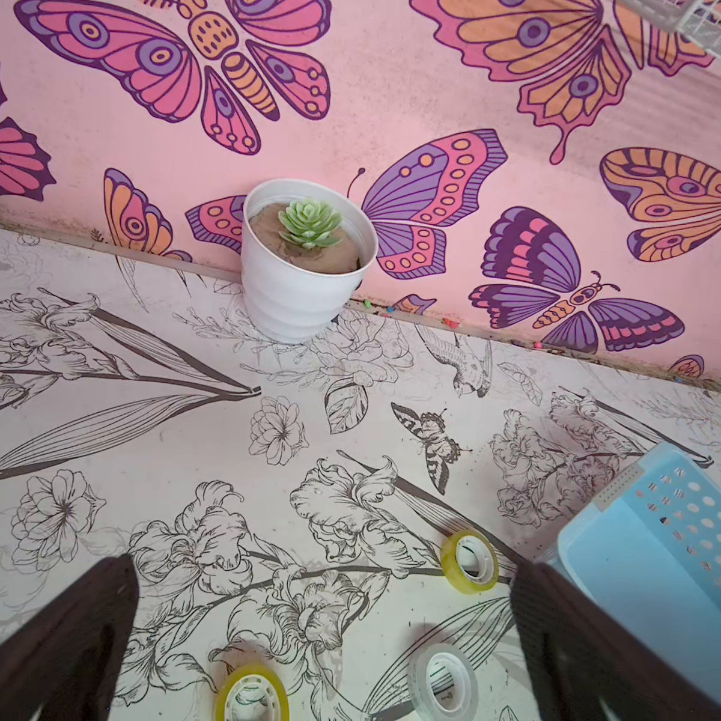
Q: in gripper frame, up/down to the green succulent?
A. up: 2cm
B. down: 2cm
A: A. up: 2cm
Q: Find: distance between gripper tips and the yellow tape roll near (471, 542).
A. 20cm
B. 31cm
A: B. 31cm
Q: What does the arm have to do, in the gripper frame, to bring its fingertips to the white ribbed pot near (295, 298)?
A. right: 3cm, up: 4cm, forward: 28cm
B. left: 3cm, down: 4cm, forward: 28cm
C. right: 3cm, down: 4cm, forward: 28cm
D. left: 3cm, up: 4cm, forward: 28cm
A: B. left: 3cm, down: 4cm, forward: 28cm
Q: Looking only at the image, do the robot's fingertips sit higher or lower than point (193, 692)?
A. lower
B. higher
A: B. higher
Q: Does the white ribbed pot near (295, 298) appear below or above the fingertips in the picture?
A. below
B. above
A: B. above
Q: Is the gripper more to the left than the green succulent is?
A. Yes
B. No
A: B. No
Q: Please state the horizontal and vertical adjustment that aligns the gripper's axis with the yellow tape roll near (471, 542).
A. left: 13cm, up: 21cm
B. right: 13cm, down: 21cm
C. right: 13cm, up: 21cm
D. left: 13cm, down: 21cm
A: B. right: 13cm, down: 21cm
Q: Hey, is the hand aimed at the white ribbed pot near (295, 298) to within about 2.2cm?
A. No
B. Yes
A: A. No
